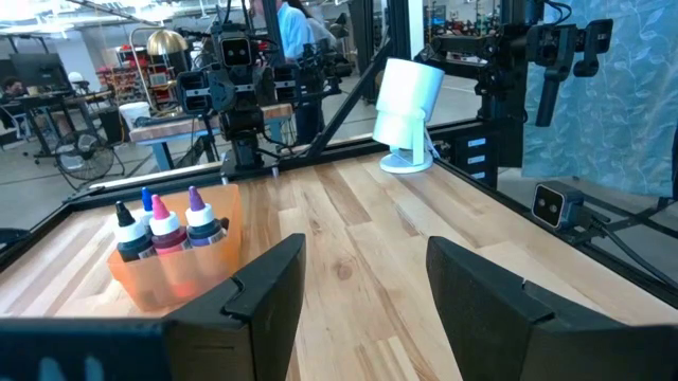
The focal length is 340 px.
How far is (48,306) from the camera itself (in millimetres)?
409

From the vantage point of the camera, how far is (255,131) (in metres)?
0.724

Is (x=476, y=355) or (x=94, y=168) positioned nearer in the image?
(x=476, y=355)

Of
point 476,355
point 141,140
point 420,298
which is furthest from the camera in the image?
point 141,140

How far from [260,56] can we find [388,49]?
0.295 m

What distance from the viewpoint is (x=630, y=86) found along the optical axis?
2111 mm

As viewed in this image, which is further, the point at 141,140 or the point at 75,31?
the point at 75,31

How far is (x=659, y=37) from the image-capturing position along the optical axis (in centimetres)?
191.6

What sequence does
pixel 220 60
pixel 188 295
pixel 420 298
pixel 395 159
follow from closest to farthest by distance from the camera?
pixel 420 298
pixel 188 295
pixel 220 60
pixel 395 159

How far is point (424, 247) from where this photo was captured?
0.413m

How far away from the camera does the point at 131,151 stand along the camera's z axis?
419.5 cm

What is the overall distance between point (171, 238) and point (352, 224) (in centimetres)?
23.4

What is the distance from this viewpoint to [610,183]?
2.396m

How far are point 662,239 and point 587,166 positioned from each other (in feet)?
2.508

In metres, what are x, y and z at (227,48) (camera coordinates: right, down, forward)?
(-0.182, -0.232, 0.544)

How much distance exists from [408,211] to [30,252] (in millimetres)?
605

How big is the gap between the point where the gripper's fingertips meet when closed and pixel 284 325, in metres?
0.040

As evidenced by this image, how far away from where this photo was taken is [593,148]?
2442mm

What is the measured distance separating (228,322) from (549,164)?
326.0 cm

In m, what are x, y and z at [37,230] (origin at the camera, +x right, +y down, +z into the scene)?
(-0.528, 0.064, 0.590)

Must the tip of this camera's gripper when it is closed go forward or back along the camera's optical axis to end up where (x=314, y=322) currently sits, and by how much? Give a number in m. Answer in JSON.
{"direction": "forward", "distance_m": 0.218}

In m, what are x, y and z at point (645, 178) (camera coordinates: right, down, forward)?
(1.944, -0.098, 2.165)

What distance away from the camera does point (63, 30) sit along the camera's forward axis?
355.4 cm

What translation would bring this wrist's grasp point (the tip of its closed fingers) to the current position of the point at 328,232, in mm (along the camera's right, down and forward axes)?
(-27, 35, 368)

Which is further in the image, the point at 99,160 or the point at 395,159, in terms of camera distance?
the point at 99,160

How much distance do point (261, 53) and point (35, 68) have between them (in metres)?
4.414

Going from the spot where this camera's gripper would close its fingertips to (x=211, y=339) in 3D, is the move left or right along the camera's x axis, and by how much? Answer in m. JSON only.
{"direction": "left", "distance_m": 0.026}
